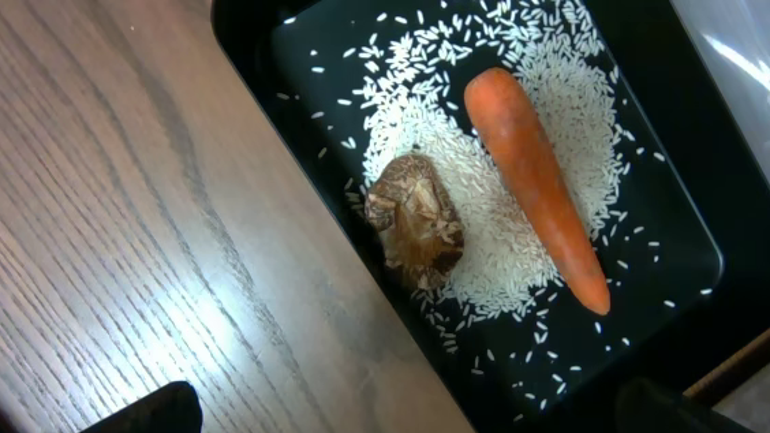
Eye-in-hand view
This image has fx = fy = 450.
**hand lined up w/ the smooth tapered orange carrot at column 503, row 114 to within 40 mm?**
Nope.

**How far in front of the tool tip does the smooth tapered orange carrot at column 503, row 114 sit along the tool axis, ignoring sideways offset, in millimetres? Digits only.**
145

**Is the shallow black tray at column 729, row 231 on the gripper's right or left side?**
right

